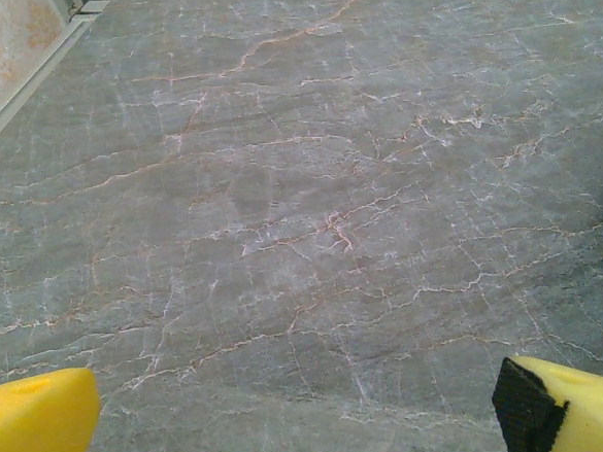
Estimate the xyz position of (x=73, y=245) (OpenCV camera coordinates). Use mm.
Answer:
(-114, 10, 198)

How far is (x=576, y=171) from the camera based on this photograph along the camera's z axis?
0.676 ft

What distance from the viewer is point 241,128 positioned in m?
0.244

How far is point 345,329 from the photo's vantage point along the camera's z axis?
163mm

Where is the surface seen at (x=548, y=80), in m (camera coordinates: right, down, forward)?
(0.152, -0.089, 0.251)

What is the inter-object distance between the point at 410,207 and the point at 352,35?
166 millimetres

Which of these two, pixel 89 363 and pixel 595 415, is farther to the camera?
pixel 89 363

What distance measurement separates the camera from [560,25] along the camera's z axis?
0.288 m

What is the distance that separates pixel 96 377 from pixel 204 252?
0.068 m

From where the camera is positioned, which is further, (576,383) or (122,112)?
(122,112)

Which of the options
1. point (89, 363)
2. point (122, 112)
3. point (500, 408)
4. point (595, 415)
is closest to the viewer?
point (595, 415)

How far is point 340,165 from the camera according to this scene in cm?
22.0

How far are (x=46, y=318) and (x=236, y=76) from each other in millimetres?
190

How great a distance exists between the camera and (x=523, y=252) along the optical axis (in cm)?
18.0

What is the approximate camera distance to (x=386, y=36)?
296mm

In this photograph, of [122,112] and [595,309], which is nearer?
[595,309]

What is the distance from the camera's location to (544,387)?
7.8 cm

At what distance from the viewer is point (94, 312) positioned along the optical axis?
0.175m

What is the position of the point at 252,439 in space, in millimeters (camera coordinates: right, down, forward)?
(-17, 75, 141)

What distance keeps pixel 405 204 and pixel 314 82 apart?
0.376 feet

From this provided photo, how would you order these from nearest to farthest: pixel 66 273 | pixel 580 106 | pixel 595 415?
pixel 595 415 → pixel 66 273 → pixel 580 106

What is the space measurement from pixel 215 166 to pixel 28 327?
11.9 cm

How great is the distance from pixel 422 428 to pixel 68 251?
0.177 meters
